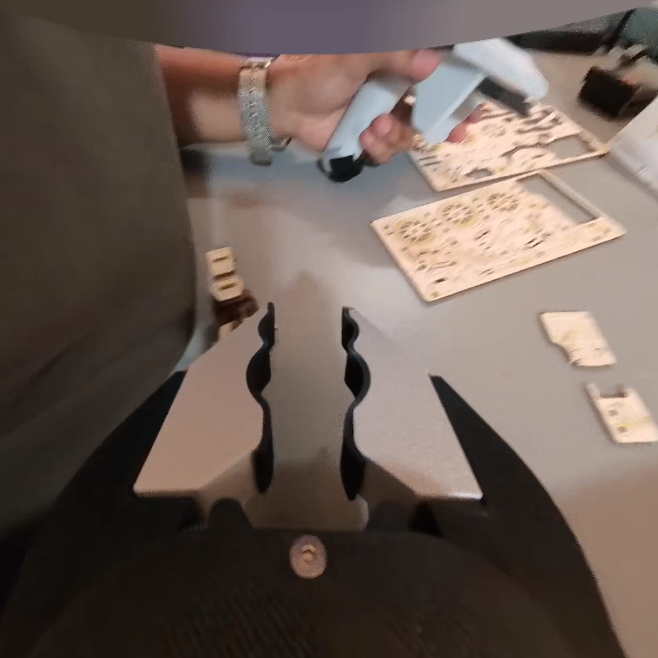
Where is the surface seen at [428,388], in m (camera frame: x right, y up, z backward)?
(0.027, -0.017, -0.090)

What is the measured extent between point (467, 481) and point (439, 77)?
0.262 metres

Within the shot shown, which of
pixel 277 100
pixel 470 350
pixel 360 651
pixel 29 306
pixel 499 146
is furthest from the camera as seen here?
pixel 499 146

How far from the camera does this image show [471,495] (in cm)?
6.4

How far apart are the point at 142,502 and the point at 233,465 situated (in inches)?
0.70

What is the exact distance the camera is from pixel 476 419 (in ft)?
0.265

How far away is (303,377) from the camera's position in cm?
19.9

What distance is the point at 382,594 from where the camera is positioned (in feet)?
0.149

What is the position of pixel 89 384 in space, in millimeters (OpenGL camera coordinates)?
(-124, -29, -156)

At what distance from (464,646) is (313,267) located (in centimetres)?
22.9

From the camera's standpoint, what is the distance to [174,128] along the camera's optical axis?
0.299 metres

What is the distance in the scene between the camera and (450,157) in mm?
318

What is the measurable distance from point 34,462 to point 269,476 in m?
0.146

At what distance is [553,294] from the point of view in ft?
0.755

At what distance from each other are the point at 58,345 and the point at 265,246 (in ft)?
0.540

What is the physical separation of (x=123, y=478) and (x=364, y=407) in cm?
5.6

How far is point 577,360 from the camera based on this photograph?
7.89 inches

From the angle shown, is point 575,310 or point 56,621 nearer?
point 56,621

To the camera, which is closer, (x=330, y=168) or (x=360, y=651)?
(x=360, y=651)

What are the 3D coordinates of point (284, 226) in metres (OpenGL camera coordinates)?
(-0.040, 0.088, -0.275)

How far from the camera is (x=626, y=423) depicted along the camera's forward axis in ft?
0.588

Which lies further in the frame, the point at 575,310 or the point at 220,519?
the point at 575,310

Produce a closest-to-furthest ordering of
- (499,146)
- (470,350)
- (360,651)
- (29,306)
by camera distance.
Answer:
(360,651) → (29,306) → (470,350) → (499,146)
